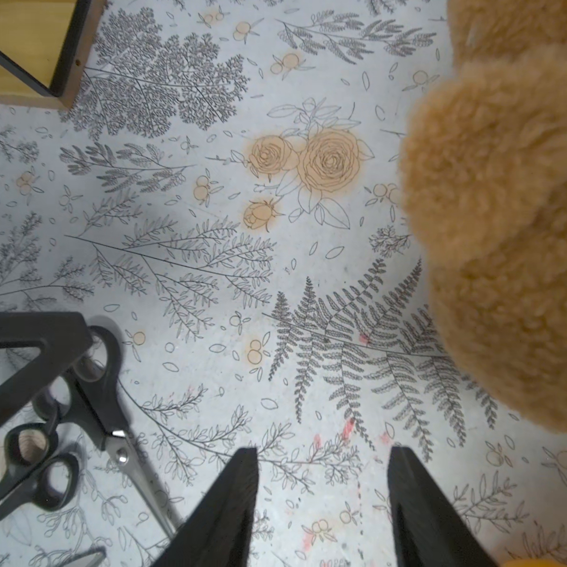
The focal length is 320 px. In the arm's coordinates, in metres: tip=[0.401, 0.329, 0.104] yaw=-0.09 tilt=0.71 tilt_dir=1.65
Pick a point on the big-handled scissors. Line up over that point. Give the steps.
Big-handled scissors: at (95, 410)
Where the gripper would land: (346, 417)
Gap right in the image ≈ -0.157 m
Gap up in the image ≈ 0.000 m
Image right, in the arm's axes = (cos(yaw), sin(yaw)) = (cos(-0.09), sin(-0.09)) = (0.996, -0.090)
Image up, in the arm's axes = (-sin(yaw), cos(yaw)) = (0.090, 0.996)
Move = gap right × image right + gap up × image up = -0.157 × (0.996, -0.090) + 0.000 × (0.090, 0.996) = (-0.156, 0.014) m
New position = tip + move = (0.401, 0.329) + (-0.156, 0.014) = (0.245, 0.343) m
Distance to move = √((-0.156)² + 0.014²) = 0.157 m
Lined up to begin with (within 0.02 m)? 0.157 ≥ 0.02, so no
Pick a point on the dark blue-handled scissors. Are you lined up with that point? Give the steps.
Dark blue-handled scissors: at (22, 487)
Where the gripper would land: (346, 417)
Gap right in the image ≈ -0.200 m
Gap up in the image ≈ -0.042 m
Image right, in the arm's axes = (cos(yaw), sin(yaw)) = (cos(-0.09), sin(-0.09)) = (0.996, -0.090)
Image up, in the arm's axes = (-sin(yaw), cos(yaw)) = (0.090, 0.996)
Move = gap right × image right + gap up × image up = -0.200 × (0.996, -0.090) + (-0.042) × (0.090, 0.996) = (-0.203, -0.024) m
New position = tip + move = (0.401, 0.329) + (-0.203, -0.024) = (0.198, 0.305) m
Distance to move = √((-0.203)² + (-0.024)²) = 0.204 m
Lined up (within 0.02 m)? 0.204 ≥ 0.02, so no
